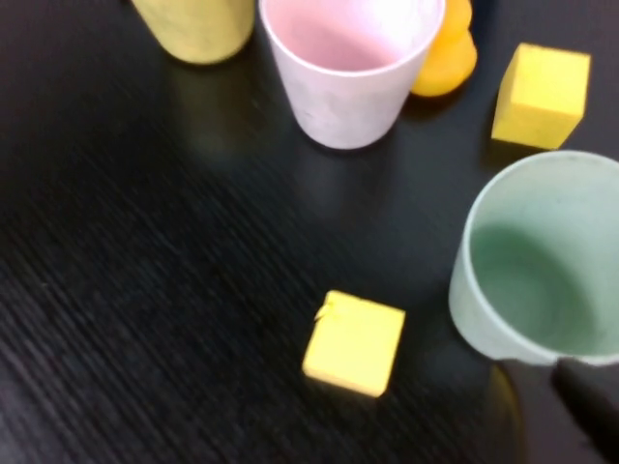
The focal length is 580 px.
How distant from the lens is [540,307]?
0.310m

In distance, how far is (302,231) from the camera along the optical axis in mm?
329

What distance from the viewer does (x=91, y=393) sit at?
29.5 cm

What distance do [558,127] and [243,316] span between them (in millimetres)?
205

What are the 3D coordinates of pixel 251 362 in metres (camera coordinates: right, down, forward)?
(-0.026, 0.064, 0.301)

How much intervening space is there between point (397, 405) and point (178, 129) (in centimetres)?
20.3

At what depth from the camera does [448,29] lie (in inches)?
12.89

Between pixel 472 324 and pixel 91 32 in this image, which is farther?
pixel 91 32

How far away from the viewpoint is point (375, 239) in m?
0.328

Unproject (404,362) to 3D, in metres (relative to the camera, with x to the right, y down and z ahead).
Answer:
(0.053, 0.064, 0.302)

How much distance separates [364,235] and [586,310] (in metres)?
0.119

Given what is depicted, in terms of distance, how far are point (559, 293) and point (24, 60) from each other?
348 mm

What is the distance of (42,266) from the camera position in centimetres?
32.2

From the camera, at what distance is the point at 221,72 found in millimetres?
369

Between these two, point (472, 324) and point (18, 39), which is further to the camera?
point (18, 39)

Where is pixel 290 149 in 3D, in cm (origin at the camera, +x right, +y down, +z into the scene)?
(-0.7, -5.4, 34.9)

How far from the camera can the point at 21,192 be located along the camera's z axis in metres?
0.339

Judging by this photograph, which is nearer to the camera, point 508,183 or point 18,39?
point 508,183

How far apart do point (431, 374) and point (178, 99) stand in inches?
8.67

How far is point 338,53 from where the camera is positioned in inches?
13.80

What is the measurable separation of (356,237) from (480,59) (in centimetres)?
14.8
